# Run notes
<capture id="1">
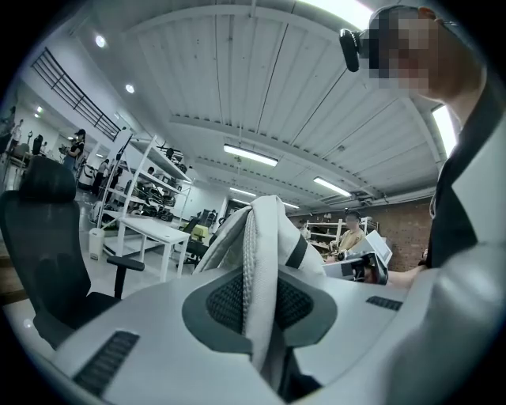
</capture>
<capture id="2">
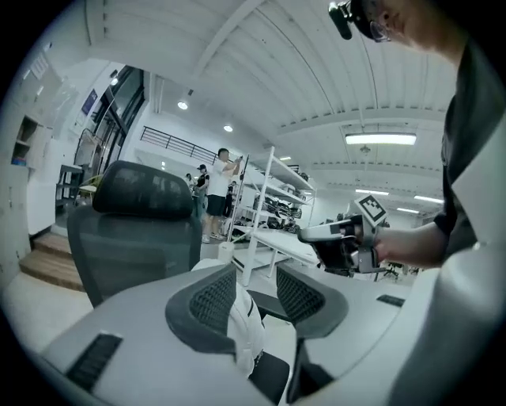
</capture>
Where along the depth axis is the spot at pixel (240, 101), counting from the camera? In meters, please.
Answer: 1.85 m
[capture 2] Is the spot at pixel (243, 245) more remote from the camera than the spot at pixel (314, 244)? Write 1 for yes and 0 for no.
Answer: 1
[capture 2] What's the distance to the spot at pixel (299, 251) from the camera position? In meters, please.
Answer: 1.07 m
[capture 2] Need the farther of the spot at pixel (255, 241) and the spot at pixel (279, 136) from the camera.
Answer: The spot at pixel (279, 136)
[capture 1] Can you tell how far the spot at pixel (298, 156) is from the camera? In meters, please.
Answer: 2.35 m
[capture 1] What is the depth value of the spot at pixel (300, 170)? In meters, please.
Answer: 3.21 m
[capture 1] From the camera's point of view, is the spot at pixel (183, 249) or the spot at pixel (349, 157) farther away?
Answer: The spot at pixel (349, 157)
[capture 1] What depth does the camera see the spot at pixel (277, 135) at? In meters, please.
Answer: 2.19 m
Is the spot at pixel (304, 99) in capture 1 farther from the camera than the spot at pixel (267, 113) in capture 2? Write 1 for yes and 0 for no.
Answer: 0
